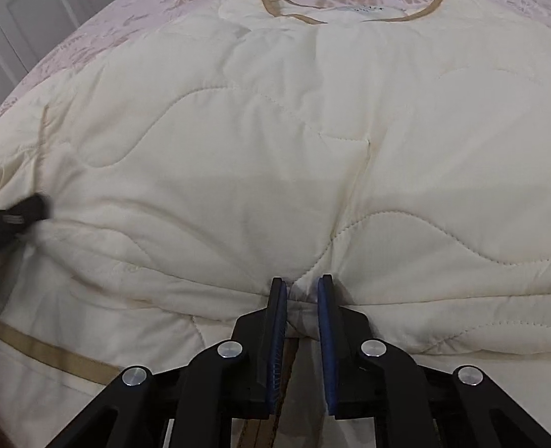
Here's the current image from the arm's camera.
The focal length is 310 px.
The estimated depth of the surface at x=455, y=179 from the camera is 10.4 cm.
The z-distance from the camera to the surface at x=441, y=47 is 14.6 cm.
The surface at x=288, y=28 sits 19.9 cm from the camera.
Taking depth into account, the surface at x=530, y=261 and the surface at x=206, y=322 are 11.9 cm apart.
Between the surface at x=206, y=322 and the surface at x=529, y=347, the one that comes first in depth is the surface at x=529, y=347.
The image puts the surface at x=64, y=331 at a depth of 11.1 cm.
